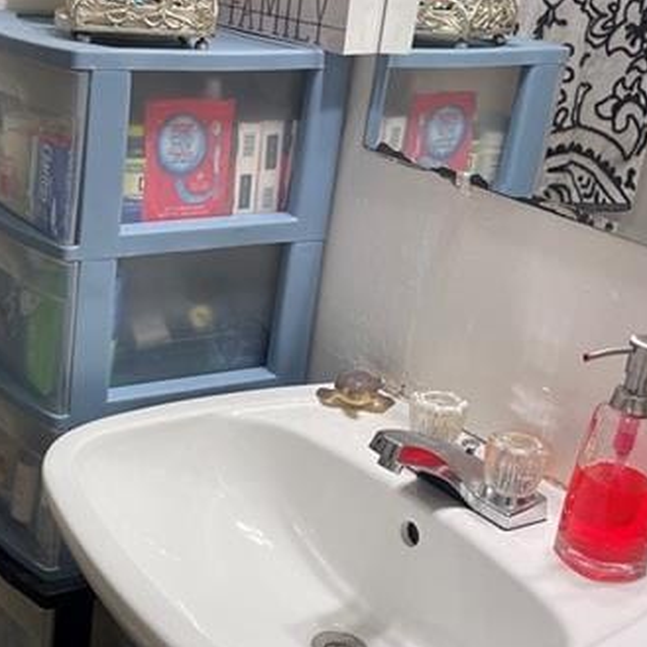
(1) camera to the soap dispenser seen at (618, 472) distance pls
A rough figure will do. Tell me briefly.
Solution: 1.11m or so.
